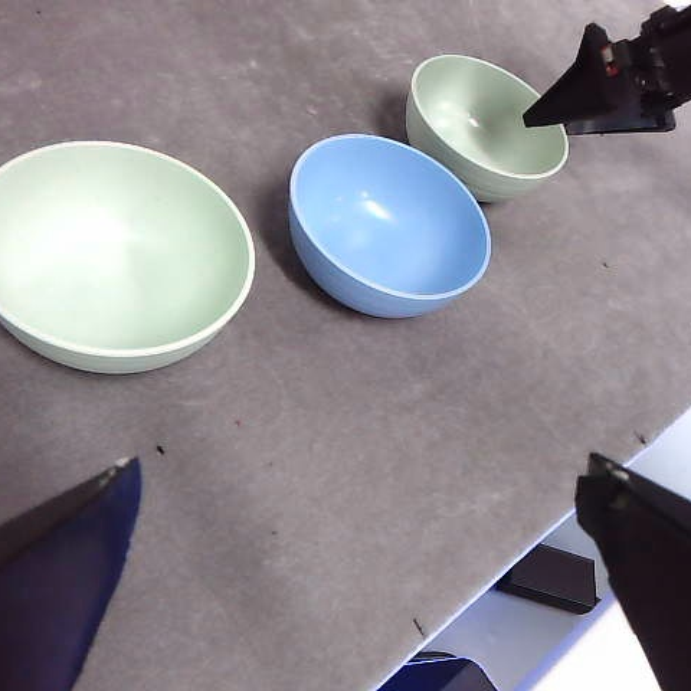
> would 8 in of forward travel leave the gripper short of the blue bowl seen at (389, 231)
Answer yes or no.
Yes.
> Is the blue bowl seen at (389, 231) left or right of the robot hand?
right
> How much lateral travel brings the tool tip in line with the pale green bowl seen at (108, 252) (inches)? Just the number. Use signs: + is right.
-5.9
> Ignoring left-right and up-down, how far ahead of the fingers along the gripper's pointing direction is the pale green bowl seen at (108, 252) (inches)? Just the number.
10.4
